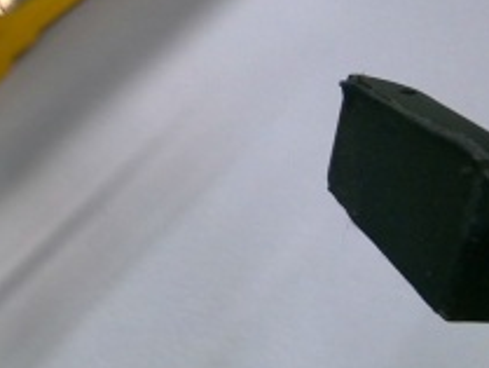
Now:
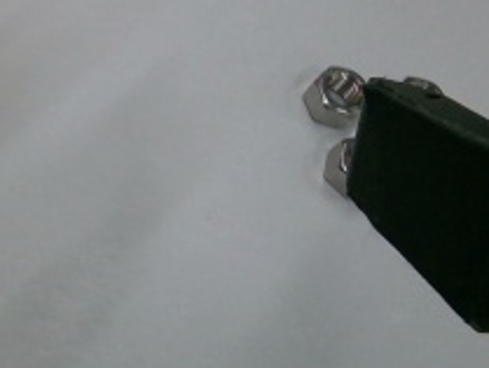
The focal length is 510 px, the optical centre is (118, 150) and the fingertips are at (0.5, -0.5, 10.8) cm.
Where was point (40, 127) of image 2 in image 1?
[201, 209]
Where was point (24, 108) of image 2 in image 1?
[186, 195]
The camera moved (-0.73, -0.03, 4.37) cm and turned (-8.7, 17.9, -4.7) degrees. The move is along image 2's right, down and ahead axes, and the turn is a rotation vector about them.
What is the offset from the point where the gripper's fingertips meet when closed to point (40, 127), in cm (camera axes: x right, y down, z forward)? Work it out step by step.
Same point in image 1: (201, 209)
Lens distortion: small
With the camera's turn undone = (201, 209) rotated by (8.7, -17.9, 4.7) degrees = (38, 131)
Disparity in y = 131 - 127 = 4 px, too small to triangulate
Depth by eye ≈ 18.7 cm
Right of the camera = (x - centre x) × depth / focal length = (40 - 118) × 18.7 / 510 = -2.9 cm
Down from the camera = (y - centre y) × depth / focal length = (127 - 150) × 18.7 / 510 = -0.8 cm
Offset = (right, down, depth) - fingertips = (-2.9, -0.8, 18.7) - (0.5, -0.5, 10.8) = (-3.4, -0.3, 7.9) cm
Would closing now pinch that exact spot? no
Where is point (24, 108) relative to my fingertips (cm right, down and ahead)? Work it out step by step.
Same point in image 1: (186, 195)
Lens distortion: small
With the camera's turn undone = (186, 195) rotated by (8.7, -17.9, 4.7) degrees = (24, 116)
Disparity in y = 116 - 108 = 8 px, too small to triangulate
Depth by eye ≈ 19.0 cm
Right of the camera = (x - centre x) × depth / focal length = (24 - 118) × 19.0 / 510 = -3.5 cm
Down from the camera = (y - centre y) × depth / focal length = (108 - 150) × 19.0 / 510 = -1.6 cm
Offset = (right, down, depth) - fingertips = (-3.5, -1.6, 19.0) - (0.5, -0.5, 10.8) = (-4.0, -1.1, 8.2) cm
Would closing now pinch that exact spot? no
